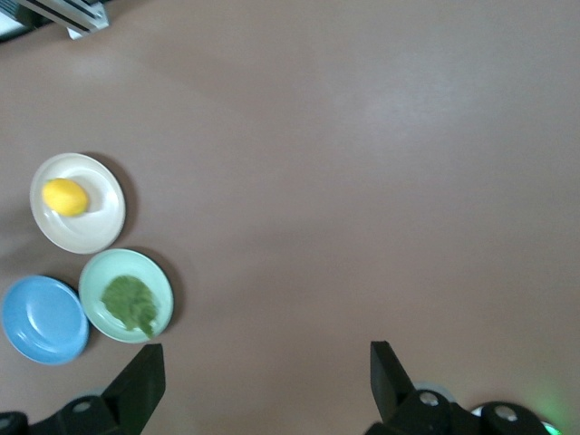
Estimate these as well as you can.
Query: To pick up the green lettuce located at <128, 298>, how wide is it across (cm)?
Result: 11.5 cm.
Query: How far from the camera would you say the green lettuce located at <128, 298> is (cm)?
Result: 70.7 cm.
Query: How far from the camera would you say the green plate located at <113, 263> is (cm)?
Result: 70.6 cm.
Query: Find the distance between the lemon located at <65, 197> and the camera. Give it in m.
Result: 0.622 m.
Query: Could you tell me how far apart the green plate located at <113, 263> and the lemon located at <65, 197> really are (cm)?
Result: 16.0 cm.
